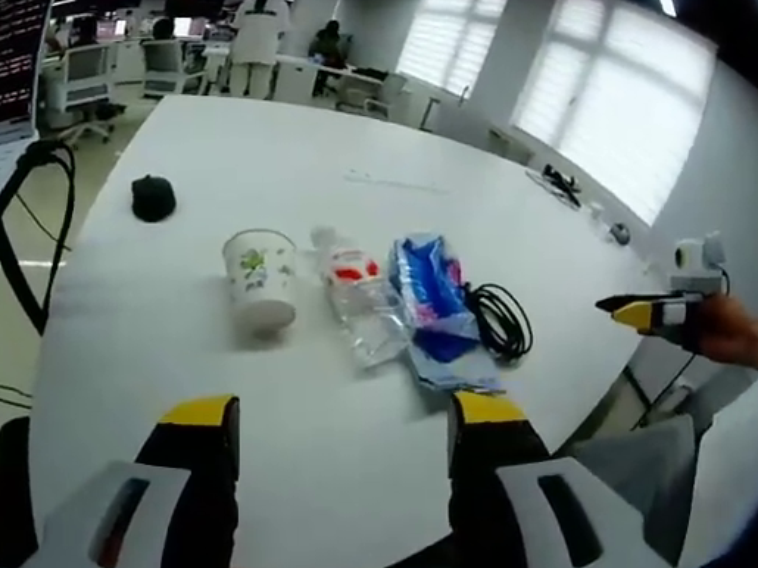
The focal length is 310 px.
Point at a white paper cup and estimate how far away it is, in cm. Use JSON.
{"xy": [259, 255], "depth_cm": 27.1}
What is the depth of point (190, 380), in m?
0.22
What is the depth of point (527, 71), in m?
2.32
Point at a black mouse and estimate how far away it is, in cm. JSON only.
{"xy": [153, 197], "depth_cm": 34.6}
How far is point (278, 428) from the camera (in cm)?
21.6
